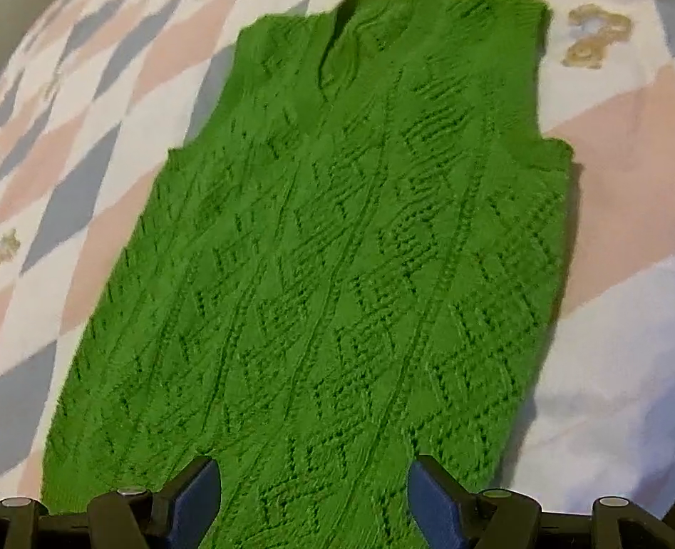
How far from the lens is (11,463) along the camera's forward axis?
499mm

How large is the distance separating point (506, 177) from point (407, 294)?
0.097m

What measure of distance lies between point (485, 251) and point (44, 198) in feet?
2.004

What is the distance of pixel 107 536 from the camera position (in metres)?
0.072

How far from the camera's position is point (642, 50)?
324 millimetres

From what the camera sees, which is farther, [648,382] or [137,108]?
[137,108]

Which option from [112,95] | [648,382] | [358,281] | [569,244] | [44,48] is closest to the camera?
[648,382]

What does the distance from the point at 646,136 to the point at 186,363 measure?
14.37 inches

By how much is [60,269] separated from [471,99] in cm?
48.7

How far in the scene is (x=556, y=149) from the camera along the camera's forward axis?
0.305 meters

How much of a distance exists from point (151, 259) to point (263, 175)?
0.137 m

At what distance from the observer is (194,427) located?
0.361 m

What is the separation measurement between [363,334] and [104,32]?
79.7 centimetres

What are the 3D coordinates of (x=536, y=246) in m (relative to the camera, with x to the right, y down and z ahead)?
(0.112, -0.018, 0.287)

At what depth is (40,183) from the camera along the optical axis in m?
0.679

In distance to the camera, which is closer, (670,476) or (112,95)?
(670,476)

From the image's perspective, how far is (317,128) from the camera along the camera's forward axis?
1.379 feet

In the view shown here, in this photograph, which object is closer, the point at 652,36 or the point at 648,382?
the point at 648,382

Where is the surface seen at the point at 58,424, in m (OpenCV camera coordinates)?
(-0.265, 0.135, 0.441)

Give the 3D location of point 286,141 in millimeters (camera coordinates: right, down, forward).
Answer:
(-42, -114, 445)

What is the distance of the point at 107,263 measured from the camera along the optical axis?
0.536 meters

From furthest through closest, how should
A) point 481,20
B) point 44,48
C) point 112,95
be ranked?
point 44,48 > point 112,95 > point 481,20

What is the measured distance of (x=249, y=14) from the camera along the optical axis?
599mm
